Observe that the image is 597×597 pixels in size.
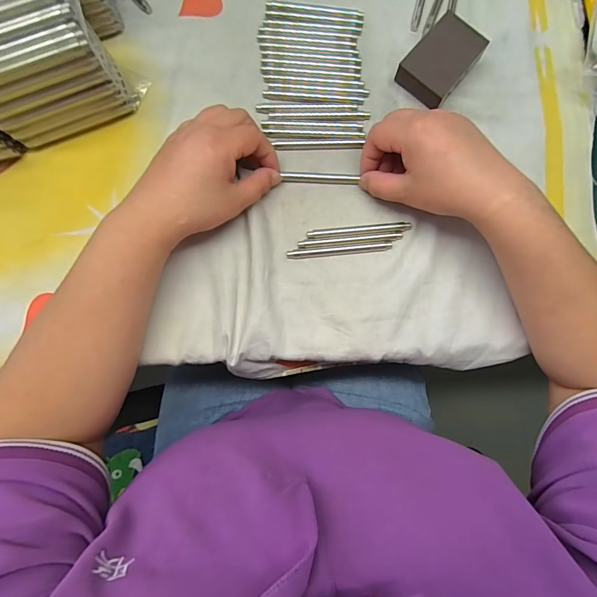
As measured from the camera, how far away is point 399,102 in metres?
0.341

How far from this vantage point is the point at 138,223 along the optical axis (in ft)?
0.895

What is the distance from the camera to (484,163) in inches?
10.01

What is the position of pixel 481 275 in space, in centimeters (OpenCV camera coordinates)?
(17.0, -2.2, 32.7)

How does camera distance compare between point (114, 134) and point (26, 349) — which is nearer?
point (26, 349)

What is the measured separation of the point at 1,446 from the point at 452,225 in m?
0.379

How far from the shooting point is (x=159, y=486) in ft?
0.841

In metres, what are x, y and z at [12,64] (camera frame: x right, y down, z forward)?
(-0.195, -0.162, 0.271)

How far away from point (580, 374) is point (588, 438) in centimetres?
5.0

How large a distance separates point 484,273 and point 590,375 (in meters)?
0.115

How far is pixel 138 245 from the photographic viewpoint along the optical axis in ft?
0.897

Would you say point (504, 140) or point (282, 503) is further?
point (504, 140)

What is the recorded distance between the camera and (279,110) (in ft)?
1.121

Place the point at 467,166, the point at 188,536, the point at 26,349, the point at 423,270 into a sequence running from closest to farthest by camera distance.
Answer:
the point at 188,536
the point at 467,166
the point at 26,349
the point at 423,270

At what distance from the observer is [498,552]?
0.646 feet

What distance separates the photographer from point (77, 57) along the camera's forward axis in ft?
0.905

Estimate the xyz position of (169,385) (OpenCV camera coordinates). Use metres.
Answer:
(-0.173, 0.118, 0.534)

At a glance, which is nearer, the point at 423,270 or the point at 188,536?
the point at 188,536

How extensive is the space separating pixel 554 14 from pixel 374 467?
46.9 cm

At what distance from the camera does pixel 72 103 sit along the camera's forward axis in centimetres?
31.6

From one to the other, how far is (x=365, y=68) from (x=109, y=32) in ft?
0.776

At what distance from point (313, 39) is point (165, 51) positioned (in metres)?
0.140

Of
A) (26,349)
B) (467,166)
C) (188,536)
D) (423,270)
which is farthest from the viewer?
(423,270)
